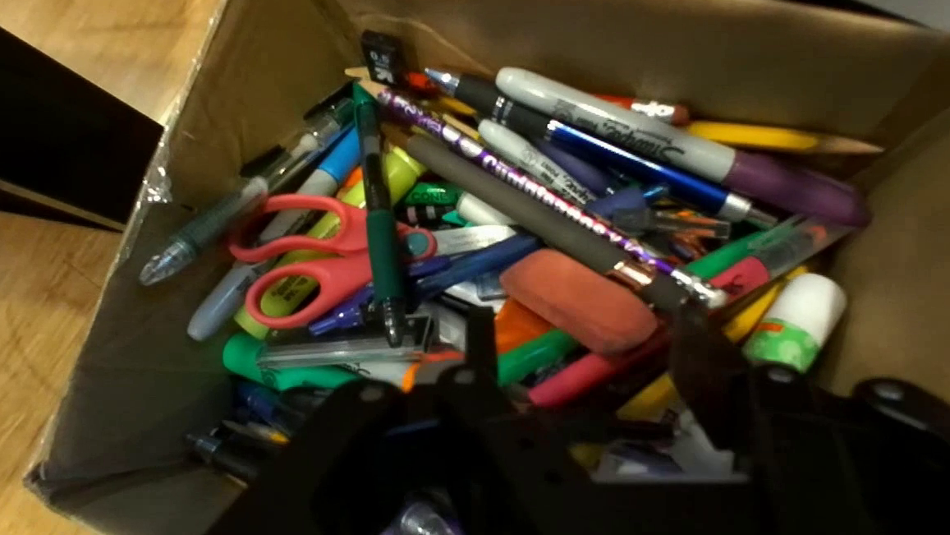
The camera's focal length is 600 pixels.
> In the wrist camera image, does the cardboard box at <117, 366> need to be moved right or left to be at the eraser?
Right
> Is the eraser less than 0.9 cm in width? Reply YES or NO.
NO
